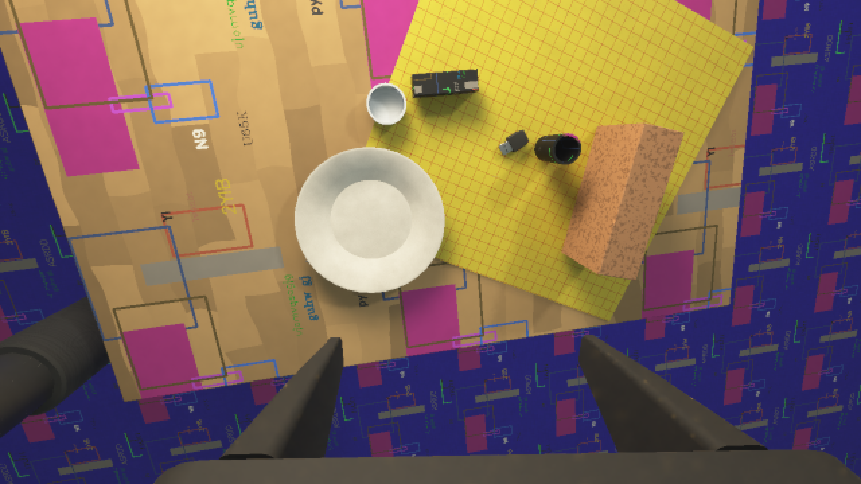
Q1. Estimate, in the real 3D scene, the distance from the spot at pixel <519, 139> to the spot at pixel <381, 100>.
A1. 0.157 metres

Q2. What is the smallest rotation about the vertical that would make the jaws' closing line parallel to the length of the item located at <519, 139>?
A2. 31°

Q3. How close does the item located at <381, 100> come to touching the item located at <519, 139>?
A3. 0.111 metres

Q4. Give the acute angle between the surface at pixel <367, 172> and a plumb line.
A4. 64°

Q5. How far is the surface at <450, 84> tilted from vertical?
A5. 90°

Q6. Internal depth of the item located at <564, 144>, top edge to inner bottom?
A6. 0.050 metres

